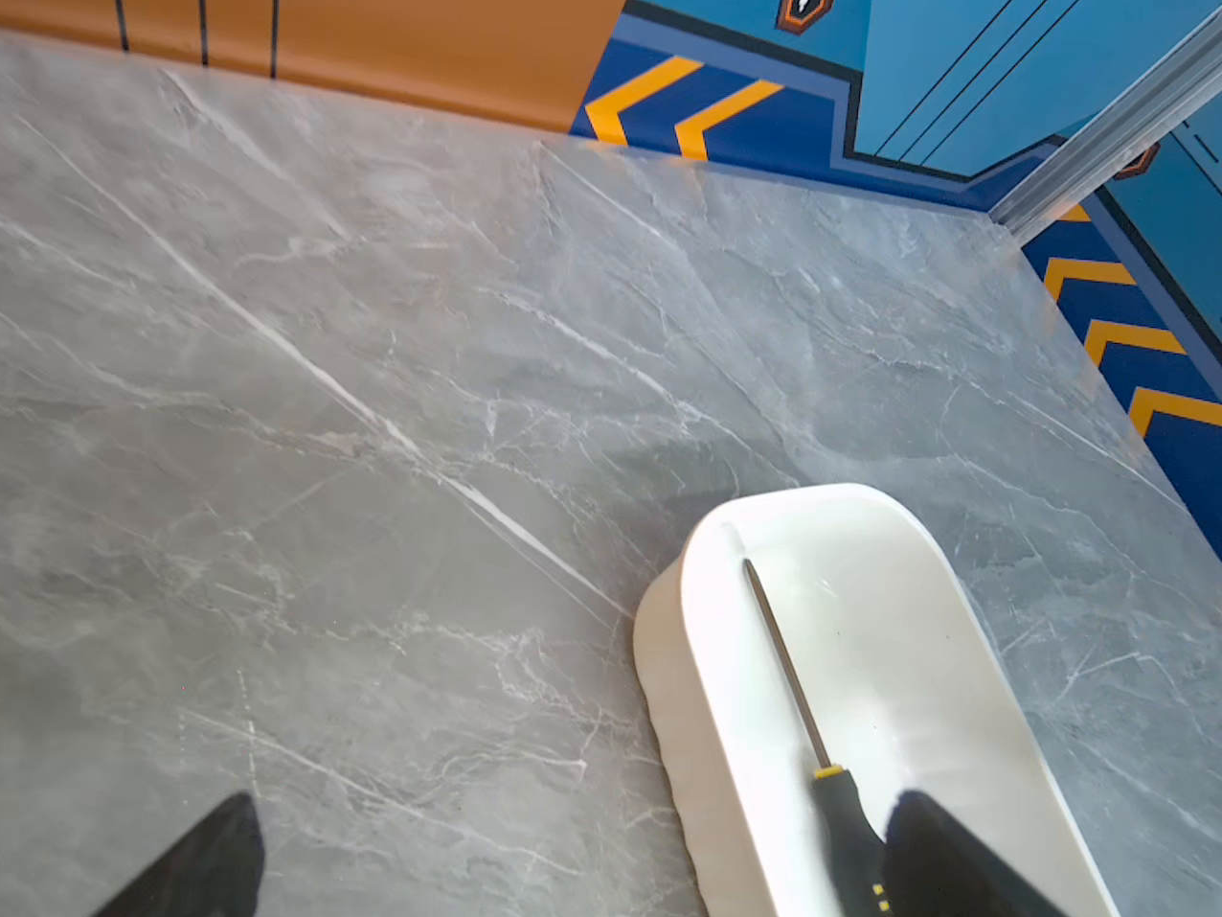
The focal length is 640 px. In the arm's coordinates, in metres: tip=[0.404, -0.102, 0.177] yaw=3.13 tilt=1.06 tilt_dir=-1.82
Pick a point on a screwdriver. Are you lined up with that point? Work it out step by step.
Screwdriver: pixel (853, 847)
Where the gripper would land if lowered straight down: (389, 867)
Error right in the picture: about 0.199 m
Error up in the picture: about 0.007 m
Picture right, in the arm's axes = (cos(yaw), sin(yaw)) = (cos(3.13), sin(3.13)) = (-1.000, 0.012)
Picture up, in the arm's axes = (-sin(yaw), cos(yaw)) = (-0.012, -1.000)
Move = error right * picture right + error up * picture up = 0.199 * (-1.000, 0.012) + 0.007 * (-0.012, -1.000) = (-0.199, -0.005) m
New position = tip + move = (0.404, -0.102) + (-0.199, -0.005) = (0.205, -0.107) m
Length of the move = sqrt((-0.199)^2 + (-0.005)^2) = 0.199 m
Lined up (within 0.02 m)? 0.199 >= 0.02, so no
